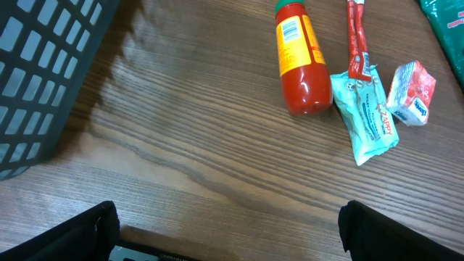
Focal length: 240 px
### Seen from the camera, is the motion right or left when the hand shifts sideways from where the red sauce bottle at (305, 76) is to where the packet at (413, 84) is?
Right.

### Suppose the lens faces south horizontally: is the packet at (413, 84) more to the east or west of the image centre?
West.

